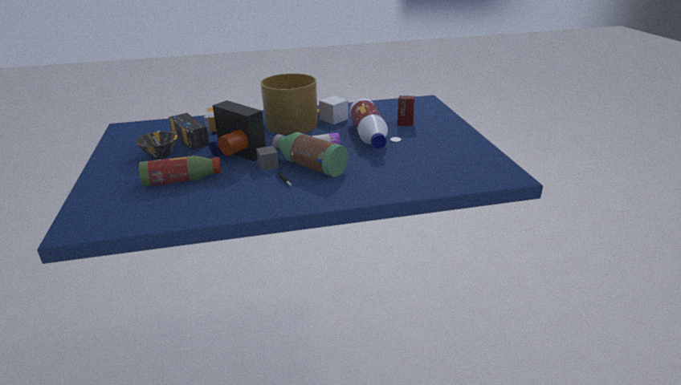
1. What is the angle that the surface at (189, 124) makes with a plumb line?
90 degrees
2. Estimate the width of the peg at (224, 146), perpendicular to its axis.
3.9 cm
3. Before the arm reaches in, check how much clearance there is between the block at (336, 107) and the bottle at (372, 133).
2.3 cm
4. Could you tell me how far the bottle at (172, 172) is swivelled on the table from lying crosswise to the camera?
14 degrees
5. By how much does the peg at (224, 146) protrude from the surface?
4.2 cm
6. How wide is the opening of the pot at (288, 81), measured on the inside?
12.0 cm
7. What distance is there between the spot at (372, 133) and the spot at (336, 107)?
17.8 cm
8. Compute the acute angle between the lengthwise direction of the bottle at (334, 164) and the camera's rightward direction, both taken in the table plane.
38 degrees
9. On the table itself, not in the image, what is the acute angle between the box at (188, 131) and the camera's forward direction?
36 degrees
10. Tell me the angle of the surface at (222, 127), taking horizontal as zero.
90 degrees
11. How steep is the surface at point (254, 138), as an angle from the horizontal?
90 degrees
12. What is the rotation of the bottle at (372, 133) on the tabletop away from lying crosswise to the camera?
82 degrees
